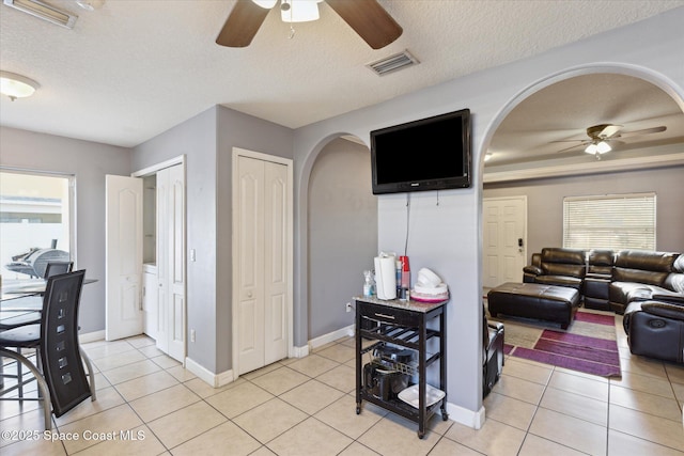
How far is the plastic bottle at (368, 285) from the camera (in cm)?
257.4
